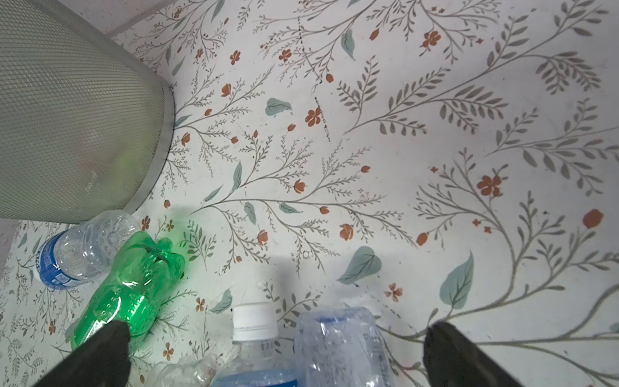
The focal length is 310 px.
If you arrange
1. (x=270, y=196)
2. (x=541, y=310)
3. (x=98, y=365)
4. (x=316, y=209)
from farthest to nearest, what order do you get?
(x=270, y=196) > (x=316, y=209) > (x=541, y=310) > (x=98, y=365)

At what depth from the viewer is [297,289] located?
0.834ft

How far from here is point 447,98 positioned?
231 mm

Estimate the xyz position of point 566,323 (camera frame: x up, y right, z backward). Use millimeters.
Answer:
(-61, 131, -181)

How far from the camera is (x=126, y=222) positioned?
1.125ft

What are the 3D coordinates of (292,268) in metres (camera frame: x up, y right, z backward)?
(-0.056, -0.015, -0.260)

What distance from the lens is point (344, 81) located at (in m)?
0.274

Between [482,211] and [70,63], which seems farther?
[70,63]

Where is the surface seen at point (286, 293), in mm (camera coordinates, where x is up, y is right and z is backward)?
(-74, -20, -258)

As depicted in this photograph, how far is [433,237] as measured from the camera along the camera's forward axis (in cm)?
21.7

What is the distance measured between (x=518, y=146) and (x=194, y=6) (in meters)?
0.432

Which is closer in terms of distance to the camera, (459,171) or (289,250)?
(459,171)

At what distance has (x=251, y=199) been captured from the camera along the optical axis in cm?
29.4

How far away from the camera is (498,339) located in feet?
0.631

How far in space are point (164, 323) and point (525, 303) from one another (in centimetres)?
30.3

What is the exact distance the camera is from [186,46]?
0.405 m

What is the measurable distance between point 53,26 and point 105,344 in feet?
1.018

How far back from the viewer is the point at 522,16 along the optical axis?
219 mm

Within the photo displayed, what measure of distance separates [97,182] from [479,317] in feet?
1.180

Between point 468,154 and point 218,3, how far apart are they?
359mm

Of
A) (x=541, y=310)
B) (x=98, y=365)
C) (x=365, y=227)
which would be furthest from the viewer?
(x=365, y=227)

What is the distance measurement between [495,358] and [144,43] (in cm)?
56.1

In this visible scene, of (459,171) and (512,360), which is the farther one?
(459,171)
